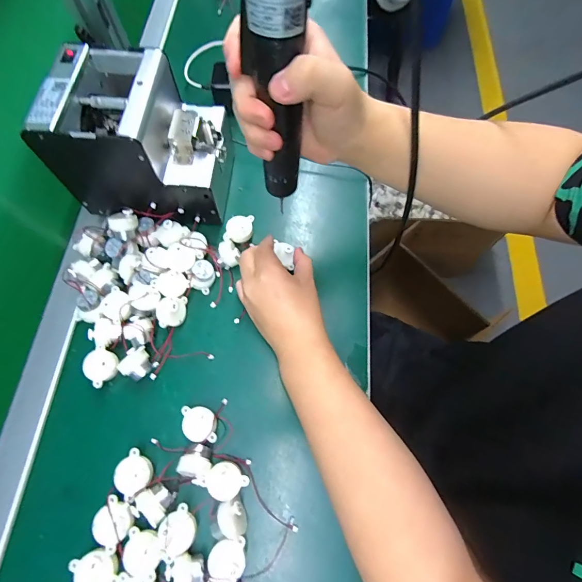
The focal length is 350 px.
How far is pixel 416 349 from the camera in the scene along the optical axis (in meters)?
0.51

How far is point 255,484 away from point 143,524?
0.11 meters

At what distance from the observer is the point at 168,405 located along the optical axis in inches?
14.82

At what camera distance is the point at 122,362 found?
0.37 meters

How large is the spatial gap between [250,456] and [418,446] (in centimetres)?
19.1

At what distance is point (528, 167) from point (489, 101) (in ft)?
6.26

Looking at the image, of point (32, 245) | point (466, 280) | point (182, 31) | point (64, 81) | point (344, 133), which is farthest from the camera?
point (466, 280)

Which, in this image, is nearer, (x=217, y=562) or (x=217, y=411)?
(x=217, y=562)

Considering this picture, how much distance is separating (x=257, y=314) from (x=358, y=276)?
21.2cm

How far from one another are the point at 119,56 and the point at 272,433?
43.6cm

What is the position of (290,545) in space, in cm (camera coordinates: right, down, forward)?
(-0.1, 24.5, 33.3)

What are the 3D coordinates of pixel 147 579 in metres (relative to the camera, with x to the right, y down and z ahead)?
(-0.125, 0.250, 0.300)

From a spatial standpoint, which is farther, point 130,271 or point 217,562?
point 130,271

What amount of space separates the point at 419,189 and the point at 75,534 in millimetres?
472

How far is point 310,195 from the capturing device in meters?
0.48

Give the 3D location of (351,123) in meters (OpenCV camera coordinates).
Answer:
(0.046, -0.128, 0.264)

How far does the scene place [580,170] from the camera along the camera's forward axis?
12.20 inches

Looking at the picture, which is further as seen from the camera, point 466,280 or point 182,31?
point 466,280

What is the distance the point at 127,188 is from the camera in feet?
1.34

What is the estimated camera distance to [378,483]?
0.940 ft

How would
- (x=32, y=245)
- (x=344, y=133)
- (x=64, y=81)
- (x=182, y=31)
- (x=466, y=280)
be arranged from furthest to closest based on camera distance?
1. (x=466, y=280)
2. (x=32, y=245)
3. (x=182, y=31)
4. (x=64, y=81)
5. (x=344, y=133)

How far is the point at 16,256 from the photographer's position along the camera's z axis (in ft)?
2.70

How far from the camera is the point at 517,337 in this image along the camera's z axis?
0.33m
